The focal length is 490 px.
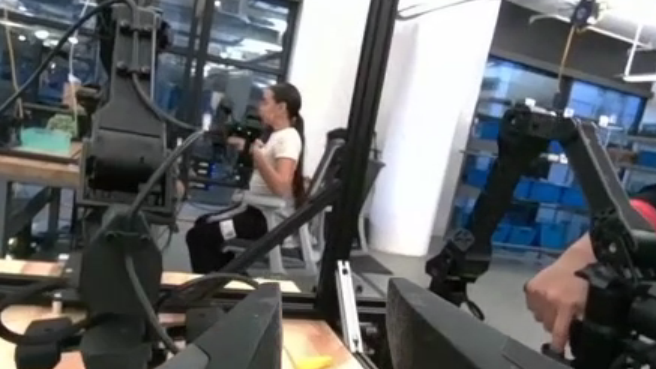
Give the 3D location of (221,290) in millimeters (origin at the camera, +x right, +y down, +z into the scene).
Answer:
(-179, 178, 794)

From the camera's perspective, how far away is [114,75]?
0.444 metres

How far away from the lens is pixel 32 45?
3735mm

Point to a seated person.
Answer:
(275, 167)

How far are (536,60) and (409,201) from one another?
7.479 ft

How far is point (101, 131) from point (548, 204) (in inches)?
223.16

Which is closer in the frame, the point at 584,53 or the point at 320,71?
the point at 320,71

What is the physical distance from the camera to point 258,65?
4680 millimetres

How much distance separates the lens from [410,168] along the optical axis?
4.657m

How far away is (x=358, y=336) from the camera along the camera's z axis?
29.09 inches

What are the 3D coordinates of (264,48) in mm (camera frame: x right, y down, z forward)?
(-611, -1287, 4679)

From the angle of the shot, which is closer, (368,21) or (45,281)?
(45,281)

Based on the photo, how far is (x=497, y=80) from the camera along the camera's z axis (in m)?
5.480

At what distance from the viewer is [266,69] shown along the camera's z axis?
15.403 ft

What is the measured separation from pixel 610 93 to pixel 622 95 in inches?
5.58

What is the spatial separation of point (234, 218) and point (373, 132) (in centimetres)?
170.8

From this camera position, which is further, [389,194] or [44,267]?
[389,194]

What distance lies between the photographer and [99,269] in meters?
0.334
